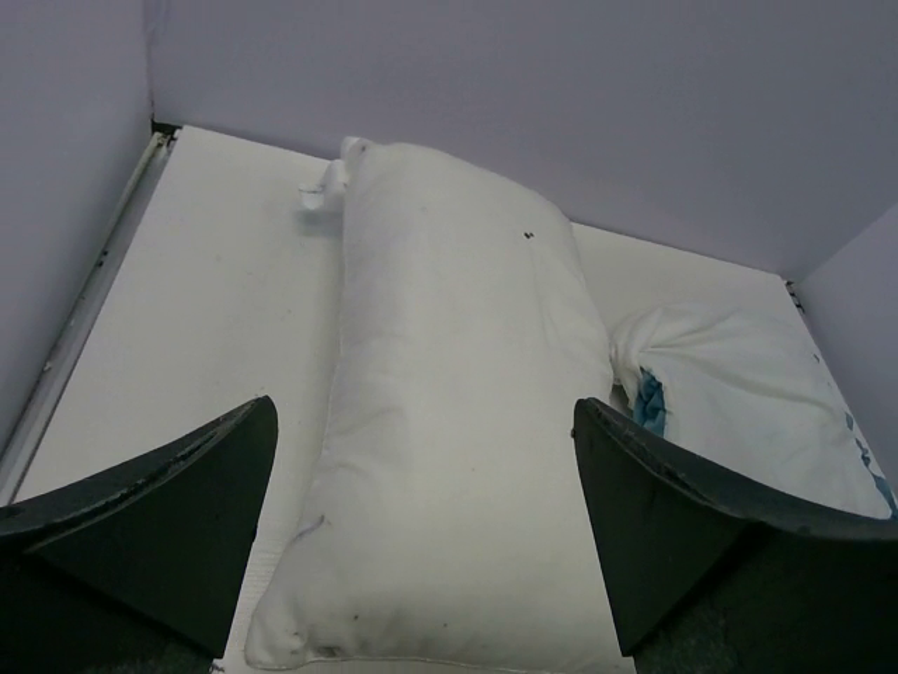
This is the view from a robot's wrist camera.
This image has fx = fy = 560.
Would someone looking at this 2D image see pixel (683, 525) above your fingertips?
Nope.
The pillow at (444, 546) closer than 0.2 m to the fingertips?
Nope.
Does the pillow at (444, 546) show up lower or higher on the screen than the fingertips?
Lower.
